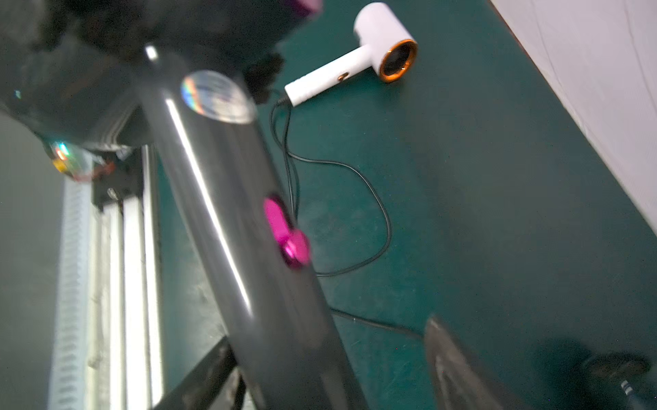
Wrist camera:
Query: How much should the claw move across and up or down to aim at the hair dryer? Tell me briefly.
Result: Shift 7.9 cm to the right and 12.1 cm up.
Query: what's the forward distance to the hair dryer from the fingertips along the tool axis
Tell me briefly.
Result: About 38.4 cm, forward only.
